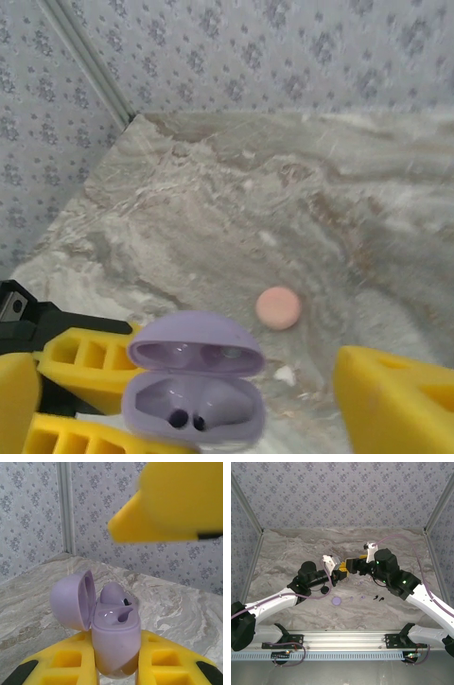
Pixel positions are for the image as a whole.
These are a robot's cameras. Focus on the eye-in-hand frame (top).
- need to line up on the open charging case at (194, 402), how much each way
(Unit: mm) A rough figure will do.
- Right: 3 mm / down: 33 mm.
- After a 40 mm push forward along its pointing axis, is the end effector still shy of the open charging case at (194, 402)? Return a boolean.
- False
